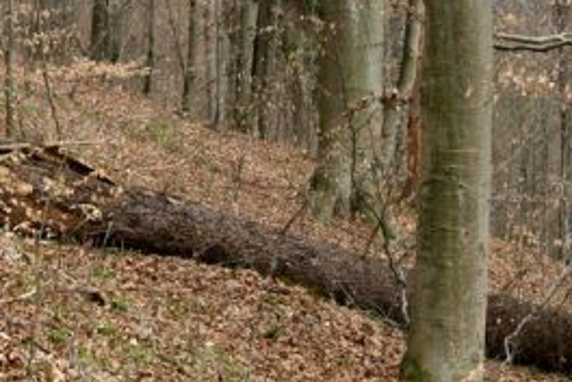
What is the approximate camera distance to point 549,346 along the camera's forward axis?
1140 centimetres

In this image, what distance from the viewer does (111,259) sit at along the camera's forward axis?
9.84m

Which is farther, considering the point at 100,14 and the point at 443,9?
the point at 100,14

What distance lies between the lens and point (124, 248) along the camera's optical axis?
10196 millimetres

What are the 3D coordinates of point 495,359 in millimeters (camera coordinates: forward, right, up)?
(11352, 2035, -1633)

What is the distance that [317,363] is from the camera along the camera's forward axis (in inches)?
365

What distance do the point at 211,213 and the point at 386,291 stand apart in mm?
1840

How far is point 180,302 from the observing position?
943 centimetres

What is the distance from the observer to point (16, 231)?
9148 mm

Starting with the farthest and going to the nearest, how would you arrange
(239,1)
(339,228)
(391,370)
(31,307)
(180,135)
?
(239,1) → (180,135) → (339,228) → (391,370) → (31,307)

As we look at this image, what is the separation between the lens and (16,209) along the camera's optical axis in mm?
9279

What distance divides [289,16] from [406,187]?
314 inches

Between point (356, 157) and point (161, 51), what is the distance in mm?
26457

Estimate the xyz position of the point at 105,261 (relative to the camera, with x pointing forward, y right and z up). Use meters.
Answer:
(9.68, -1.58, -0.62)

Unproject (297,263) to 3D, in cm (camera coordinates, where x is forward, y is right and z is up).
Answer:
(1072, 11, -68)

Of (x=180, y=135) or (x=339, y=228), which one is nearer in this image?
(x=339, y=228)

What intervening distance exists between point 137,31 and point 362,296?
25736mm

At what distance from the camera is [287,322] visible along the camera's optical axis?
988 cm

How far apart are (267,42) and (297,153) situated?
2906 millimetres

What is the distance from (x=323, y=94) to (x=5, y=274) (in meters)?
6.28

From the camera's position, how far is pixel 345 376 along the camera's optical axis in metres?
9.08

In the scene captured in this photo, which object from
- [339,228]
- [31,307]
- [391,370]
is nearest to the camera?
[31,307]

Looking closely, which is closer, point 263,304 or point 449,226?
point 449,226
